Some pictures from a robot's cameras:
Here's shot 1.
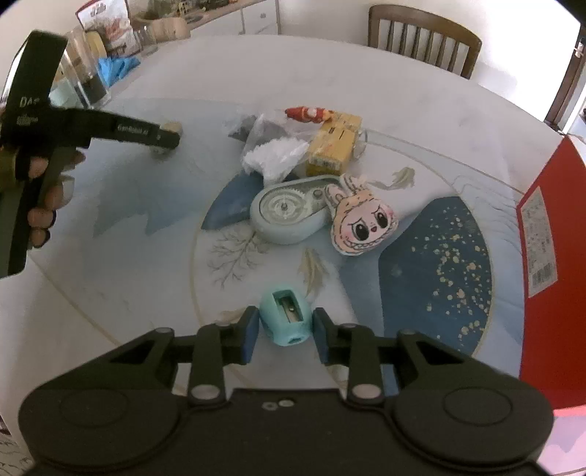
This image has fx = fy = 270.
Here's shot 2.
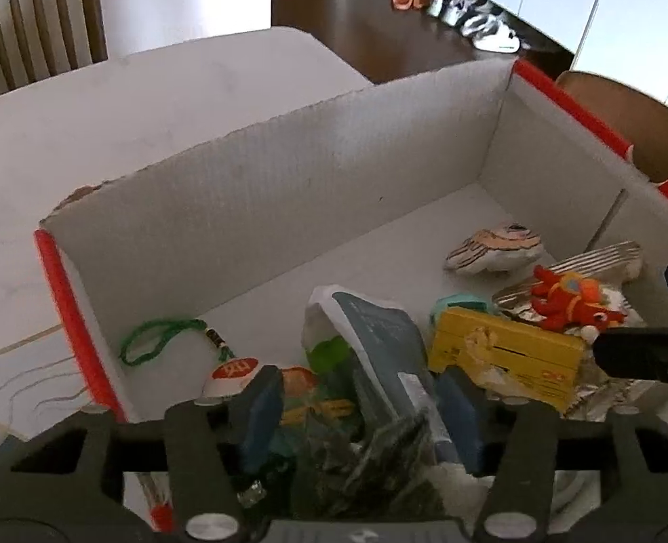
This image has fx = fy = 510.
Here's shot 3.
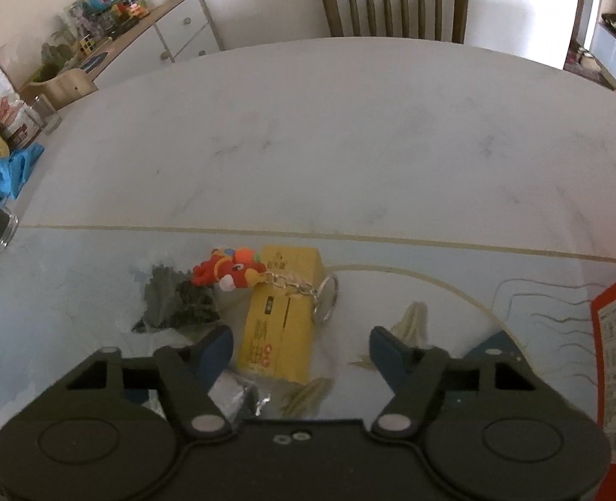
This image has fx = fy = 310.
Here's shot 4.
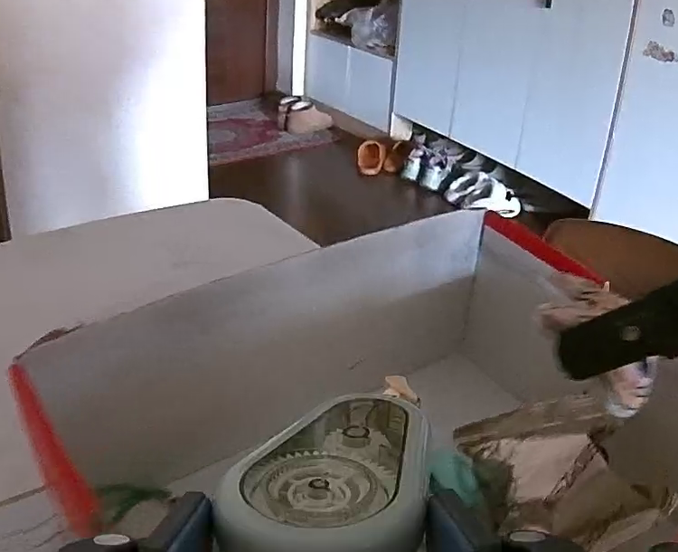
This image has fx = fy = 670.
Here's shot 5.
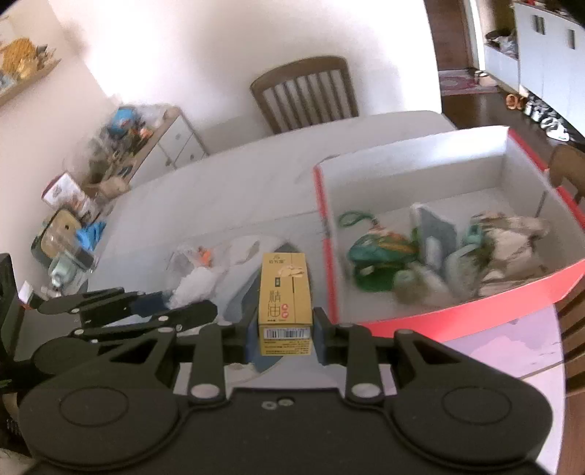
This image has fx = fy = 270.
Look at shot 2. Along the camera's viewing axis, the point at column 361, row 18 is 2090 mm out.
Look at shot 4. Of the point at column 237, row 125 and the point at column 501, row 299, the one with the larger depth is the point at column 237, row 125.
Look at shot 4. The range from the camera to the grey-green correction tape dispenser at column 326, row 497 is 136 mm.
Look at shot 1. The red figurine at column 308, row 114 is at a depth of 222 mm.
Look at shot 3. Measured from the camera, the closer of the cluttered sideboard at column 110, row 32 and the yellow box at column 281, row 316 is the yellow box.
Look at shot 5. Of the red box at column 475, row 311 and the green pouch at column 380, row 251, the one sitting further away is the green pouch.
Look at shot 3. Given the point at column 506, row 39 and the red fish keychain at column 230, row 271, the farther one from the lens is the point at column 506, row 39.
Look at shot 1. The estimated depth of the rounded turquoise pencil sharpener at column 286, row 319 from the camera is 134 mm.
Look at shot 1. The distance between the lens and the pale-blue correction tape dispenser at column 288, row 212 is 198 mm.
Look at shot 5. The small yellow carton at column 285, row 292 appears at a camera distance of 143 mm.
